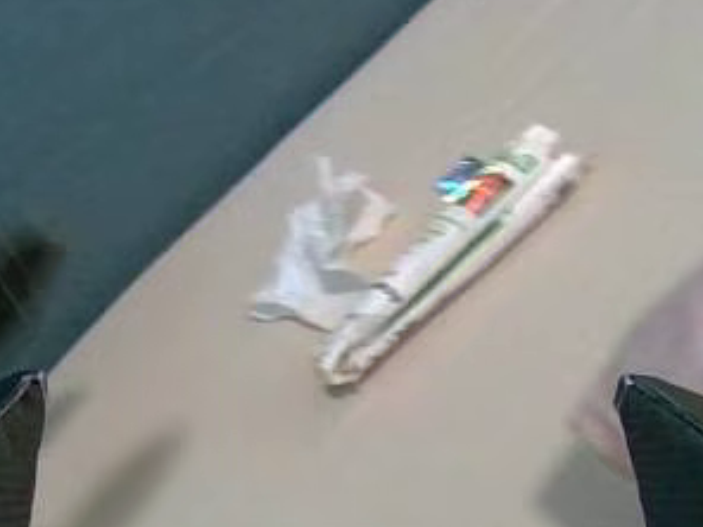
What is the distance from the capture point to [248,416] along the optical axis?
14.98 inches

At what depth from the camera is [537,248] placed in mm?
403

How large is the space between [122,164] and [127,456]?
0.15m

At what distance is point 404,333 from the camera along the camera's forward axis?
0.39 metres

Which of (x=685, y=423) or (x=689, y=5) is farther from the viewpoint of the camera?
(x=689, y=5)

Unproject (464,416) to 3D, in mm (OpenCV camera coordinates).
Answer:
(38, 53, 335)

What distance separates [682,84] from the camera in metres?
0.46

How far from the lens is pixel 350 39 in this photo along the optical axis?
573 mm

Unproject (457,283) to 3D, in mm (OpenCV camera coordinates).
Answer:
(42, 8, 393)

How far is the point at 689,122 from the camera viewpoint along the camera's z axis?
0.43 m

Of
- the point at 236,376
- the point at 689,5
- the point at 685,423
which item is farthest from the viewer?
the point at 689,5

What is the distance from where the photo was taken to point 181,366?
0.42 m

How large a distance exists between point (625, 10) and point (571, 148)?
12.3 cm

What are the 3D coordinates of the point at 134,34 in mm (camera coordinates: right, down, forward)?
(-107, -112, 461)

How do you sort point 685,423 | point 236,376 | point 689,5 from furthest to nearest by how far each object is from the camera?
point 689,5, point 236,376, point 685,423

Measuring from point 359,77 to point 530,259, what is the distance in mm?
225

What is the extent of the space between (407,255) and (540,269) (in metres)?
0.05

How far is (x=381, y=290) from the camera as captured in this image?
0.40 meters

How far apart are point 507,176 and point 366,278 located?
0.07 m

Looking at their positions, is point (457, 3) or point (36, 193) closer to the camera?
point (36, 193)

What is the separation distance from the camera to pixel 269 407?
1.245ft

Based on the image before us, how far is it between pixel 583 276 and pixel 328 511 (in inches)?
5.33
